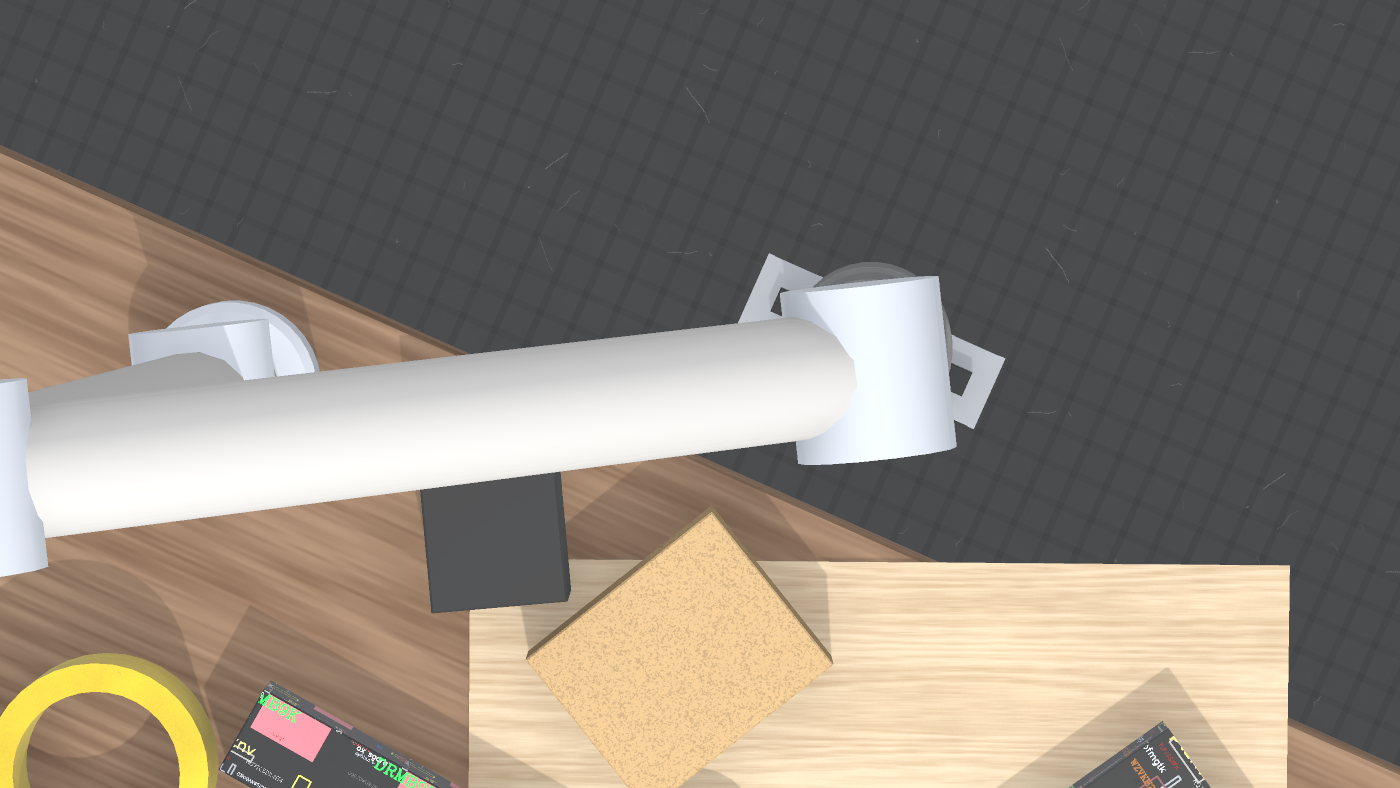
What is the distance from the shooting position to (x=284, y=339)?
2392mm

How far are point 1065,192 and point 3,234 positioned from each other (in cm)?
101.9

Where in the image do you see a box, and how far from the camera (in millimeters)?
[679,657], 2389 millimeters

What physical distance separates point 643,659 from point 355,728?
0.144 m

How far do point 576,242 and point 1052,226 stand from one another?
11.69 inches

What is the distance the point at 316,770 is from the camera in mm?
2397

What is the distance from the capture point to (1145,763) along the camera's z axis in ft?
7.888

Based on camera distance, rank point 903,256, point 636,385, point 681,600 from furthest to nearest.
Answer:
point 903,256
point 681,600
point 636,385

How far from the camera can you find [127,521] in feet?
6.108

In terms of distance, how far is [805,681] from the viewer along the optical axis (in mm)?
2390

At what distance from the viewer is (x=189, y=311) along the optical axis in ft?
7.859

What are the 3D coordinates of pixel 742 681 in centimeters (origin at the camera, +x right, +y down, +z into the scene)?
(1.9, 13.0, 239.0)

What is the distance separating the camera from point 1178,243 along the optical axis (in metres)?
3.284

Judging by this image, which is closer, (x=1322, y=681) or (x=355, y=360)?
(x=355, y=360)

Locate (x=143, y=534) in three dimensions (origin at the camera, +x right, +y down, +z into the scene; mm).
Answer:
(-257, 65, 2432)

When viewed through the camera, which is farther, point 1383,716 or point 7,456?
point 1383,716

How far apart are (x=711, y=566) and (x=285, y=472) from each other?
0.530 m

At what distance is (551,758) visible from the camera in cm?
243.4
